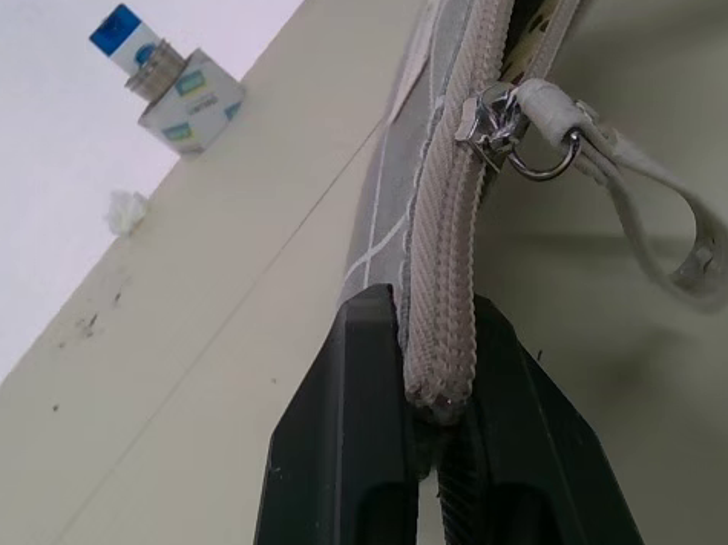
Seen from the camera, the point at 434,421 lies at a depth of 6.8 cm.
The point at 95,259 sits 66.1 cm from the camera.
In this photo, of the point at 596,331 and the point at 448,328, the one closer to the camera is the point at 448,328.
